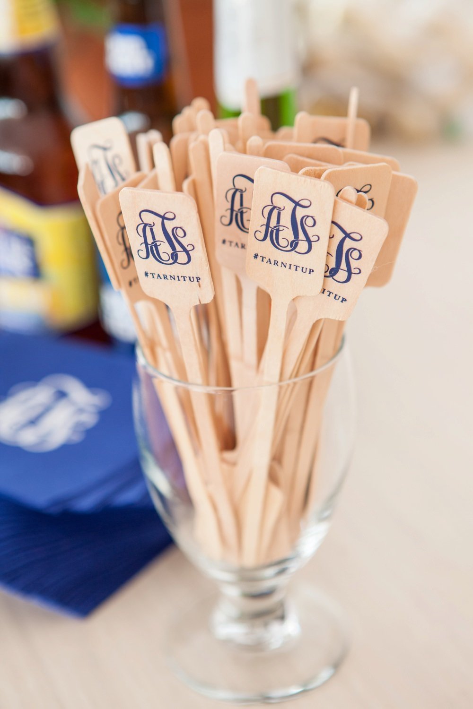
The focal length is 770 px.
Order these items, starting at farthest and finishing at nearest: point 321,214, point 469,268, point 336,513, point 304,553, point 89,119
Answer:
point 89,119 > point 469,268 > point 336,513 > point 304,553 > point 321,214

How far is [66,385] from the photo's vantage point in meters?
0.58

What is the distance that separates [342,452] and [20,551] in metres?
0.20

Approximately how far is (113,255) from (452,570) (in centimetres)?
27

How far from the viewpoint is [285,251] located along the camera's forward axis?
28 cm

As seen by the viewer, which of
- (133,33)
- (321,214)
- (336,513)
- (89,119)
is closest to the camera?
(321,214)

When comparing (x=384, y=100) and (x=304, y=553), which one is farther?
(x=384, y=100)

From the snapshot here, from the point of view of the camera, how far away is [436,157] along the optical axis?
1013mm

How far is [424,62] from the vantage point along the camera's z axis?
0.97m

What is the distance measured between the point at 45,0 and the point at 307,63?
0.46 m

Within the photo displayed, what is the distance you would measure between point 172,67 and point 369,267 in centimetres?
44

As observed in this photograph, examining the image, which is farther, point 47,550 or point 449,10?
point 449,10

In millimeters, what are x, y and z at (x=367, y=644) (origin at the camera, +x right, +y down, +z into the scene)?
(70, 154, 409)

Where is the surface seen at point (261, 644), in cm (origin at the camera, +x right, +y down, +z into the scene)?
(1, 16, 42)

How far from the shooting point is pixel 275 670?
0.40 metres

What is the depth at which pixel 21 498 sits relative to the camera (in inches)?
18.1

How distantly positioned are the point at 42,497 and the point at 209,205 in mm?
223

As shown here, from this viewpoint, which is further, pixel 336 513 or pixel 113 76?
pixel 113 76

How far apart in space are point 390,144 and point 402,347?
0.49 meters

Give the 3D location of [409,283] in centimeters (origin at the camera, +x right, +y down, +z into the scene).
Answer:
(17, -7, 76)

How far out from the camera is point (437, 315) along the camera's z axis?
0.69m

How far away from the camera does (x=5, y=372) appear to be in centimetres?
60

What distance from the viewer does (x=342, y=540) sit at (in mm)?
477
